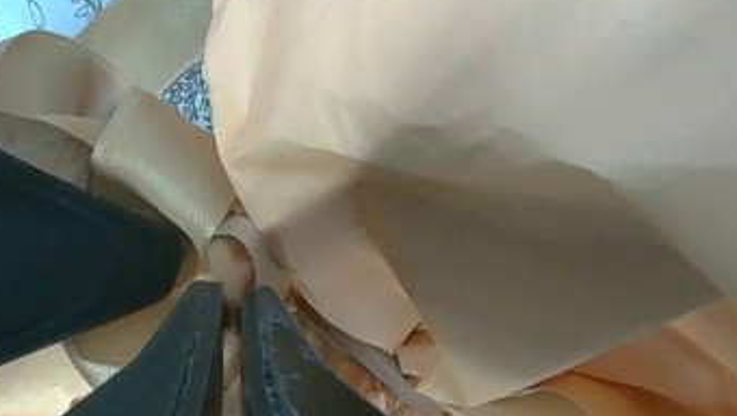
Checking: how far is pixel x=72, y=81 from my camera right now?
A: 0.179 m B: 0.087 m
A

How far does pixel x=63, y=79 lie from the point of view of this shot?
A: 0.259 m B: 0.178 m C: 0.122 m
B

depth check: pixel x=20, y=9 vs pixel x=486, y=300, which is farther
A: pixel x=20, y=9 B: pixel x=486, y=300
A

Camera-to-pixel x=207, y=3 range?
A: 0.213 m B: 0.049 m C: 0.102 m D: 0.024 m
A

